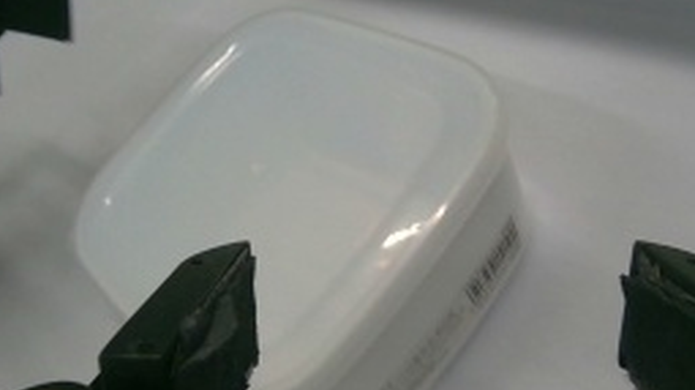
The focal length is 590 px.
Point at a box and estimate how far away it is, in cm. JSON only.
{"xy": [309, 208], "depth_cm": 15.8}
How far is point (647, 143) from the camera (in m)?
0.202
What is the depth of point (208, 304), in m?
0.080
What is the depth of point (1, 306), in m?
0.296
